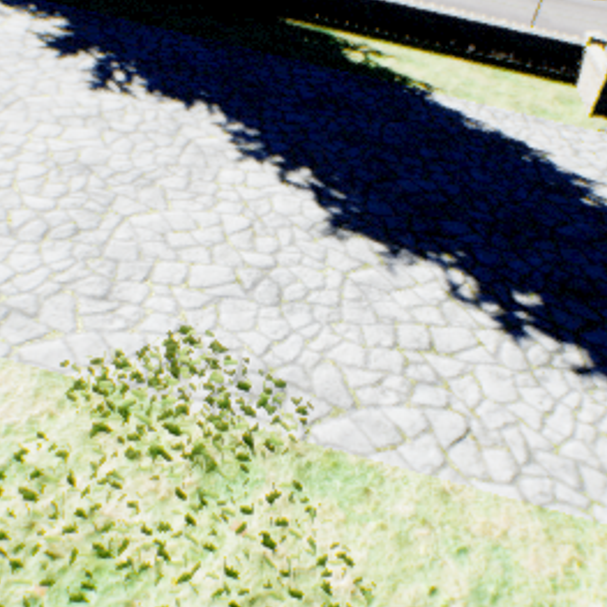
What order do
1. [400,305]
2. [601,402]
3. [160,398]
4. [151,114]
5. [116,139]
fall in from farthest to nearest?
[151,114], [116,139], [400,305], [601,402], [160,398]

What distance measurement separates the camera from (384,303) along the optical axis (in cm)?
770

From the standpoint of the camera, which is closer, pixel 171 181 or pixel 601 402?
pixel 601 402

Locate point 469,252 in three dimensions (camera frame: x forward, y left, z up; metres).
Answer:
(9.00, -1.98, 0.62)

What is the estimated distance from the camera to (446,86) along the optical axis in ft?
48.0

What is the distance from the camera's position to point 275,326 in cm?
699

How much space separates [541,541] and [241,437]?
234cm

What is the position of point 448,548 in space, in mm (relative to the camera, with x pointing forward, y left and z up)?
(5243, -1011, -1718)

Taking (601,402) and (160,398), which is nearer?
(160,398)

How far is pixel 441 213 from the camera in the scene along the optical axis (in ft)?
32.0

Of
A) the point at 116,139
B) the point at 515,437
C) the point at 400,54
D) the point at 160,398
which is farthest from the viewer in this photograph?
the point at 400,54

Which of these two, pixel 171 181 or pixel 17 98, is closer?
pixel 171 181

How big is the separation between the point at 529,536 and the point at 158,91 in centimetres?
877

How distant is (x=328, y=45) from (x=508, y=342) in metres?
10.0

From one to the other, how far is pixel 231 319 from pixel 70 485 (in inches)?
94.9

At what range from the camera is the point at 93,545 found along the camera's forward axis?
4639mm

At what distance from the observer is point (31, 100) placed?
10.3m

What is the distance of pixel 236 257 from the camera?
7878 mm

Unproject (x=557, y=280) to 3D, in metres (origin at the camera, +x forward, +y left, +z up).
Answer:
(8.84, -2.97, 0.28)

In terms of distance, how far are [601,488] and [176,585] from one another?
3.53m

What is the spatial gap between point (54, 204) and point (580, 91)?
12164mm

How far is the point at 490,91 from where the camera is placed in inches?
587

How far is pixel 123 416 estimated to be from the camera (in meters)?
5.60
